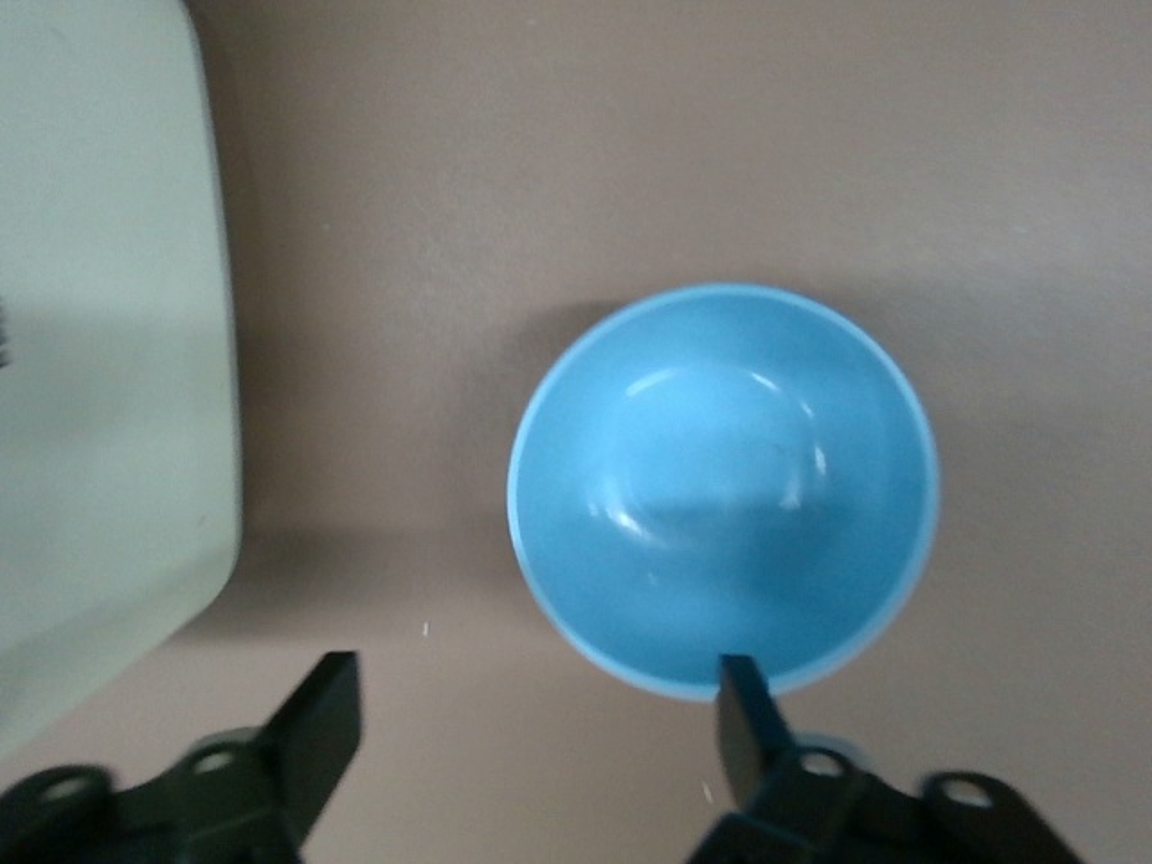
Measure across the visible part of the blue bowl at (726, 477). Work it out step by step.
Real size ≈ 13.8 cm
Edges: (508, 492), (936, 492)
Size in the image = 936 - 508 = 428 px
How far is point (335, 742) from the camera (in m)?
0.138
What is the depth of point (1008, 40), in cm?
24.4
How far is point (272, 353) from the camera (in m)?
0.268
